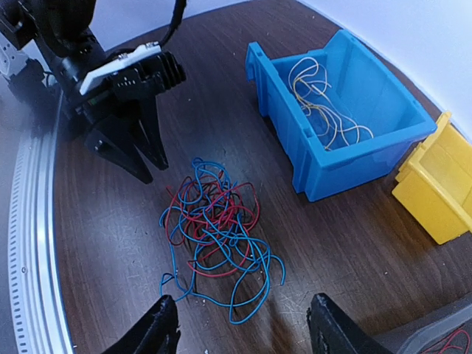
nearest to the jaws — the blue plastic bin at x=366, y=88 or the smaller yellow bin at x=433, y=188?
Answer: The smaller yellow bin
